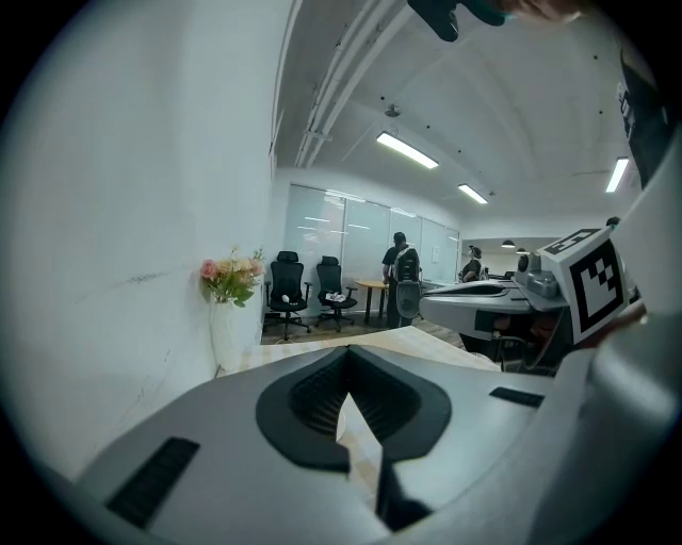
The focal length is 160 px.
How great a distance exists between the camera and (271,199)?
2392 mm

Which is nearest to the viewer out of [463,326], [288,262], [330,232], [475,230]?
[463,326]

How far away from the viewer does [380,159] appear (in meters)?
2.962

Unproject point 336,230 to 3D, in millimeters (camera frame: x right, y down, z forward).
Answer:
(-156, -724, 2956)

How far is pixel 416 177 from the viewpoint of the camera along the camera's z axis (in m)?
3.461

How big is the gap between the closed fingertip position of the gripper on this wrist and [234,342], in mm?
451

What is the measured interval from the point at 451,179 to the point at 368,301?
3.839 m

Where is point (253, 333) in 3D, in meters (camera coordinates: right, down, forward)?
(-0.743, 0.527, 1.156)

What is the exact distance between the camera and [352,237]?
3.094 metres

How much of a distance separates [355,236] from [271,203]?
1649mm

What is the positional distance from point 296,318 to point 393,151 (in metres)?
3.665

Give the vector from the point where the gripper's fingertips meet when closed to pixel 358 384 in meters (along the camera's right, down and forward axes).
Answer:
(0.001, 0.021, -0.019)

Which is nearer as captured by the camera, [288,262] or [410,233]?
[288,262]

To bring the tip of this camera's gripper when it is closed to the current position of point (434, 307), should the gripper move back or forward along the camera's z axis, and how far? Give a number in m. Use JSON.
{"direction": "forward", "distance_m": 0.041}

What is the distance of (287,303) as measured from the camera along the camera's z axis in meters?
2.064

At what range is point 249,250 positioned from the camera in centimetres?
100.4

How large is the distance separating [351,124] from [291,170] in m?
1.304

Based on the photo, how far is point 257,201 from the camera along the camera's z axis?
1.117m

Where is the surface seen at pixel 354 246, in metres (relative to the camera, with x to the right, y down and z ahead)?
(0.191, -0.444, 3.115)

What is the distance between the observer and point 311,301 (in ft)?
9.081

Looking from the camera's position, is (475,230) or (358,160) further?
(475,230)

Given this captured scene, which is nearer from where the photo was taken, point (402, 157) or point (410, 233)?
point (402, 157)

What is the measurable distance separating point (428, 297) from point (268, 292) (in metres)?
2.199

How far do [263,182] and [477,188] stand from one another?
546.5cm

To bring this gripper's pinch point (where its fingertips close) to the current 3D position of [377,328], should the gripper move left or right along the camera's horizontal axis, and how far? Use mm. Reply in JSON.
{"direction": "right", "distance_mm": 544}

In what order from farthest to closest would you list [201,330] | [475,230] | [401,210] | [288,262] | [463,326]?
[475,230], [401,210], [288,262], [201,330], [463,326]

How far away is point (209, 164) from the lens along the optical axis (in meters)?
0.278
